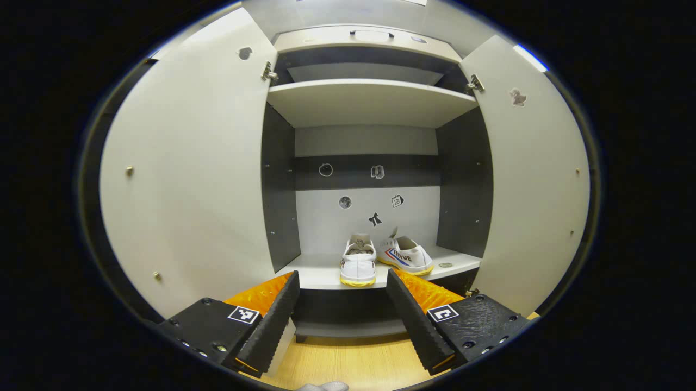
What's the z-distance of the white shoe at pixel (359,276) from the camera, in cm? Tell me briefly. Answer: Looks like 26.9 cm.
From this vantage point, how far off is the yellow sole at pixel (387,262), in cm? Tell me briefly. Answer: 38.9 cm or so.
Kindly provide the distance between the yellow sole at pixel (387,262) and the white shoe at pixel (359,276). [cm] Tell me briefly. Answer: ~14.7 cm
